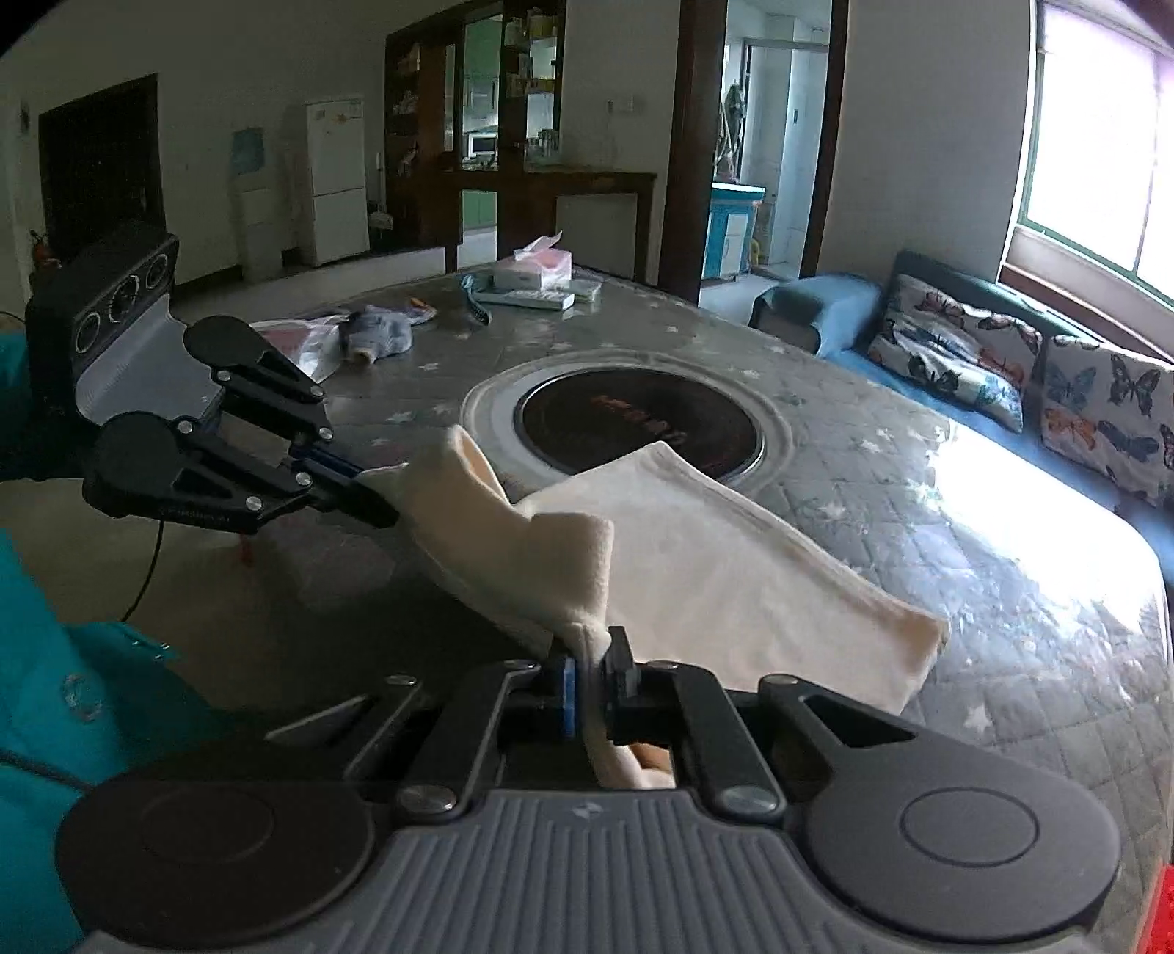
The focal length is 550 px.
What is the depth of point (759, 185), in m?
3.611
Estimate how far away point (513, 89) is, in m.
2.696
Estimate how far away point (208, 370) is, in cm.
21.5
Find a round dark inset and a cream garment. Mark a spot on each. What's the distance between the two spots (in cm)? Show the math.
Round dark inset: at (580, 419), depth ≈ 50.8 cm
Cream garment: at (715, 584), depth ≈ 33.5 cm
Gap across the image ≈ 15.9 cm
Depth gap = 50.8 - 33.5 = 17.3 cm
Straight-line distance = sqrt(gap across the image^2 + depth gap^2) = sqrt(15.9^2 + 17.3^2) = 23.5 cm
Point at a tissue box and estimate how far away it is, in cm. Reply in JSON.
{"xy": [540, 266], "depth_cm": 77.2}
